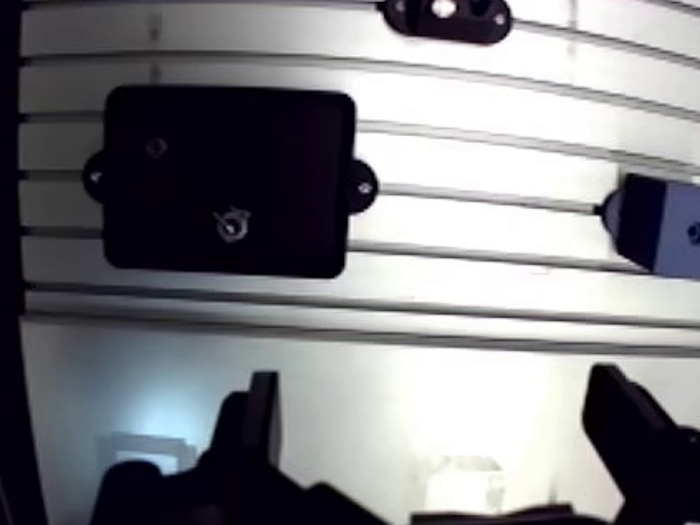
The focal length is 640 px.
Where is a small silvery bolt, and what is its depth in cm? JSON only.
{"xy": [232, 226], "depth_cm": 50.9}
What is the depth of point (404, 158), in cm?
50.4
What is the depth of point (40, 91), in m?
0.480
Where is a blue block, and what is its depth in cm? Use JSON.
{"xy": [677, 226], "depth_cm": 45.2}
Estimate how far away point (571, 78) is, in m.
0.484
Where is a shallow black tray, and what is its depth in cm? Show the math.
Position in the image: (174, 139)
Opposite edges: (224, 272), (234, 86)
Apparent span = √((234 - 224)² + (272 - 86)²) = 186 px
Real span ≈ 15.1 cm
Distance = focal length × real span / apparent span = 640 × 15.1 / 186 = 52.0 cm
